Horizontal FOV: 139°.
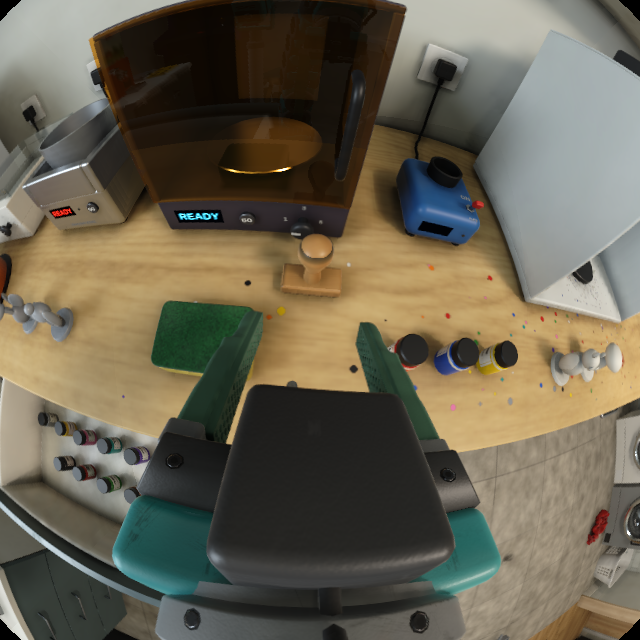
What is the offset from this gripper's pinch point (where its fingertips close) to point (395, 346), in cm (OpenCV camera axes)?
(7.5, 1.9, 6.4)

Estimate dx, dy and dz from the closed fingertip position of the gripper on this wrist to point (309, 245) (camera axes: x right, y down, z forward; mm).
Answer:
(-3, -67, 44)

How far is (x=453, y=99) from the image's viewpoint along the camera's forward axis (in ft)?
1.174

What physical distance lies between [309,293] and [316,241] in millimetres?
70

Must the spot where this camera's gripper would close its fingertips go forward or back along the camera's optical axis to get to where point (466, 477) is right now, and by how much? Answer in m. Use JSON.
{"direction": "back", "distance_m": 0.116}

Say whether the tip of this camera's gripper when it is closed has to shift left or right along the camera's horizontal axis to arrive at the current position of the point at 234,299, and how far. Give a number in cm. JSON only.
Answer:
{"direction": "left", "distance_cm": 8.4}

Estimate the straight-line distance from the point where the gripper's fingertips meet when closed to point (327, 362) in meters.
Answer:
0.094

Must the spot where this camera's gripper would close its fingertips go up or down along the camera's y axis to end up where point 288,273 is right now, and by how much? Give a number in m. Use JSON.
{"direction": "up", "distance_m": 0.053}

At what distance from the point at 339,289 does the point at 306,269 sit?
1.66 inches

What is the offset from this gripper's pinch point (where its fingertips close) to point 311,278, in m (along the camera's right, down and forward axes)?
(-0.002, -0.046, 0.087)

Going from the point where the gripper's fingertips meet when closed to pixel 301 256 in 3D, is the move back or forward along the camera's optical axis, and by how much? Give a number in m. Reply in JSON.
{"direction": "forward", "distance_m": 0.050}

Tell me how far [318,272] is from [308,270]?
13 mm

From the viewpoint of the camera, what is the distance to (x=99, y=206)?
244 mm

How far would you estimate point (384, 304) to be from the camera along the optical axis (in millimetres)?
284

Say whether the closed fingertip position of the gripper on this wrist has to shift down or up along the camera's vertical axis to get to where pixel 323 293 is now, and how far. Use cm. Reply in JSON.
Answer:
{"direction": "up", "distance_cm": 3.2}

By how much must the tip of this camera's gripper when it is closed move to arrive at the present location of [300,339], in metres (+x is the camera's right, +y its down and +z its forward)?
(-0.013, 0.014, 0.092)

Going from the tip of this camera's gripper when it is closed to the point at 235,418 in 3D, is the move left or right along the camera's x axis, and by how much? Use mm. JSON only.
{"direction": "left", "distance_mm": 73}

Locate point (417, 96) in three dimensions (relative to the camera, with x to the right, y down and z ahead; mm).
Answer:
(197, -451, 372)

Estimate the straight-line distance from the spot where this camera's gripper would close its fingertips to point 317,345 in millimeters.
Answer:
94

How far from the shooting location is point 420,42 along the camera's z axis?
0.844ft
